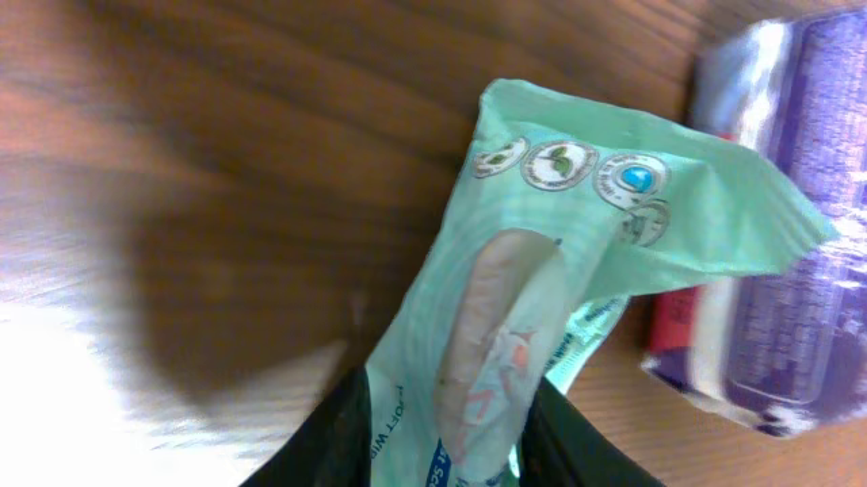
the teal packet near (612, 207) L/R of the fingertips: right
Image vertical correction to aim the fingers at the teal packet near (612, 207): up
